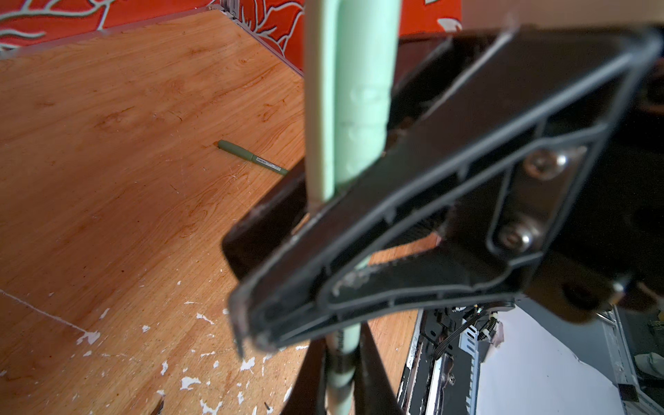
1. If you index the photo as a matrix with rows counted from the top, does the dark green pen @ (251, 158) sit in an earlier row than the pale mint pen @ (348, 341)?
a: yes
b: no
a
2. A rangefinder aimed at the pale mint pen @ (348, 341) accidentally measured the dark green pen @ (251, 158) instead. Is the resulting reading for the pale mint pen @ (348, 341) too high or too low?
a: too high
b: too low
a
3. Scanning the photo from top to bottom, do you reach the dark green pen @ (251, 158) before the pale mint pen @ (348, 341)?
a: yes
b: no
a
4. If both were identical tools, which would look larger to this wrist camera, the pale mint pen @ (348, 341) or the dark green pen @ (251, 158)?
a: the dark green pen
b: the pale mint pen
b
